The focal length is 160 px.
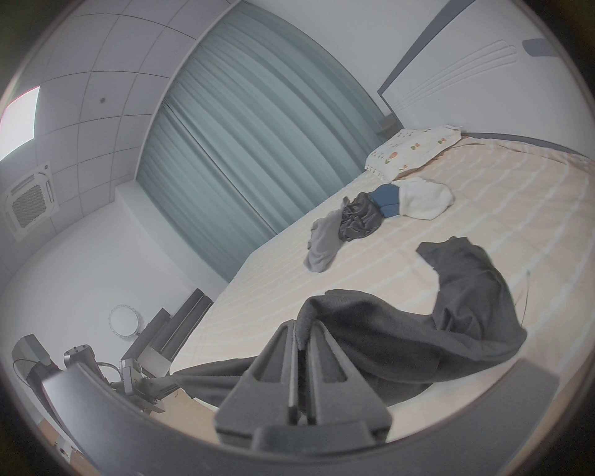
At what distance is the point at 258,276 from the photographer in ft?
3.226

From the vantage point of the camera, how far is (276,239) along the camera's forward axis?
1489mm

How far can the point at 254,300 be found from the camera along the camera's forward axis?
2.401 feet

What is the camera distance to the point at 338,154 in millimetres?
1412

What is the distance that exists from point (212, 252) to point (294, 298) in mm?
2444

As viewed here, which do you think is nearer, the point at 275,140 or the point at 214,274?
the point at 275,140

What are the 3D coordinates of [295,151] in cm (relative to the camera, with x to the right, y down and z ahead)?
(-1.6, -86.9, 148.1)

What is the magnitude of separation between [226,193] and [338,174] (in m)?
1.351

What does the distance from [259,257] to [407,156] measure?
1281 mm

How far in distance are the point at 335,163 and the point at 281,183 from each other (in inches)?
23.49

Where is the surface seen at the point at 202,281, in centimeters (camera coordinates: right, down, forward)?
(-165.0, 76.3, 252.2)

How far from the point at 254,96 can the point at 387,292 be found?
1922 millimetres

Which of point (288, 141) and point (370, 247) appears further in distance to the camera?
point (288, 141)

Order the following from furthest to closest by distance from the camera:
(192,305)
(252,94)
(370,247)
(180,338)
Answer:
1. (192,305)
2. (180,338)
3. (252,94)
4. (370,247)

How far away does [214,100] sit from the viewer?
132.7 centimetres

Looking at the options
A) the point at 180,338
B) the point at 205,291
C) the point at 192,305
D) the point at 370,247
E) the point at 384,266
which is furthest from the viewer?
the point at 205,291

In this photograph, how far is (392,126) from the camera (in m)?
1.025

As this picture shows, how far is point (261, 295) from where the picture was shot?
0.727 metres

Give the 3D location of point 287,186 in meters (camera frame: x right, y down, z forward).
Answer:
(-0.100, -0.561, 1.677)

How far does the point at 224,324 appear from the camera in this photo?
2.424 ft

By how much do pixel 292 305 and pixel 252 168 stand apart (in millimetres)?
1591

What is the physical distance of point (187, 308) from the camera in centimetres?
210.4
